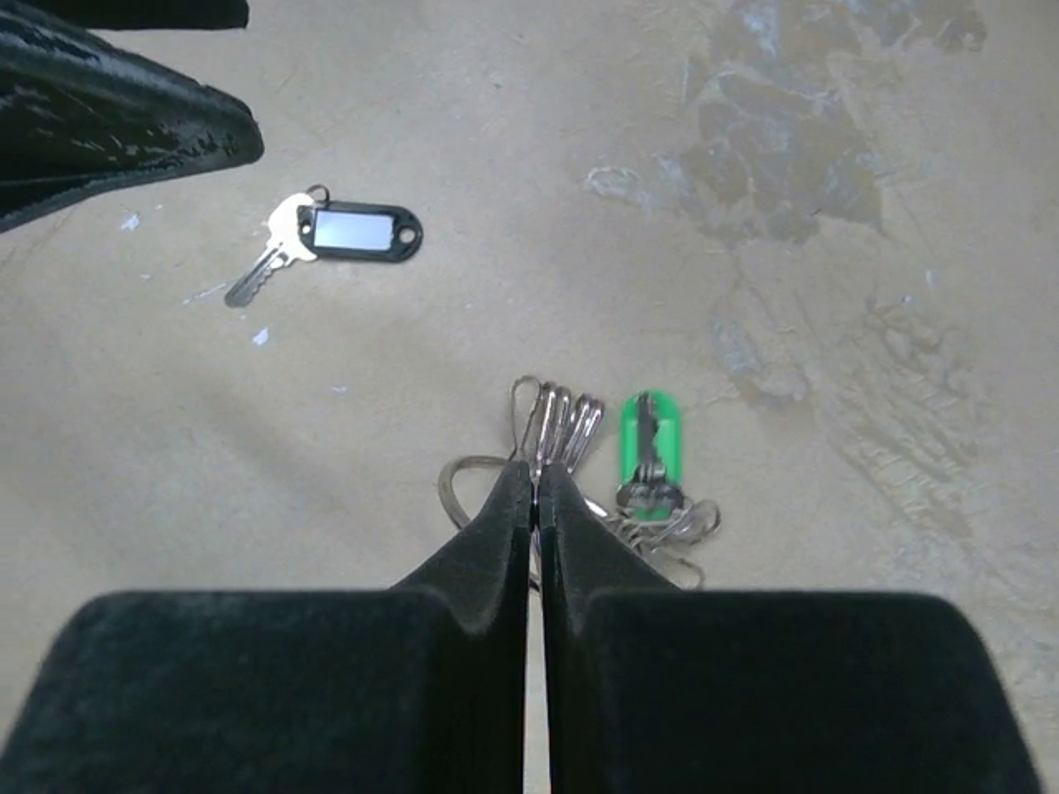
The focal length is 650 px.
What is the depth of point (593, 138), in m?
0.26
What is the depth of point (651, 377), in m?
0.25
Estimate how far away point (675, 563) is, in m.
0.25
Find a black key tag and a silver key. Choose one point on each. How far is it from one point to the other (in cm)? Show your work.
Black key tag: at (336, 230), depth ≈ 25.3 cm
Silver key: at (285, 248), depth ≈ 25.5 cm
Gap across the image ≈ 2.2 cm
Depth gap = 25.5 - 25.3 = 0.2 cm
Straight-line distance = √(gap across the image² + depth gap²) = √(2.2² + 0.2²) = 2.2 cm
